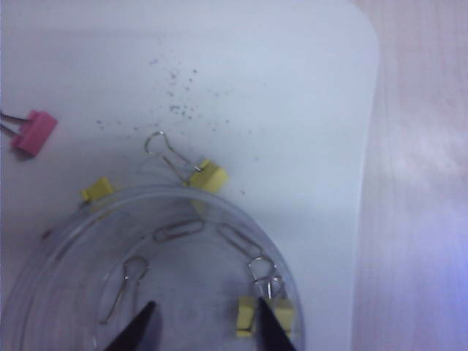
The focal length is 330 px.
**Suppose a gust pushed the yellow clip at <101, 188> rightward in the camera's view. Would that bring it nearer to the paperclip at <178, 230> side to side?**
yes

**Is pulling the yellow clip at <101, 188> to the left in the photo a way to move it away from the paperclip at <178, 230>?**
yes

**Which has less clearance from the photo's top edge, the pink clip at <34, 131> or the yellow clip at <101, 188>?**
the pink clip

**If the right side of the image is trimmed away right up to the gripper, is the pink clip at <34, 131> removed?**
no

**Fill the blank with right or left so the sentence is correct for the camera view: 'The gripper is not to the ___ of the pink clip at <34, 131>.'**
left

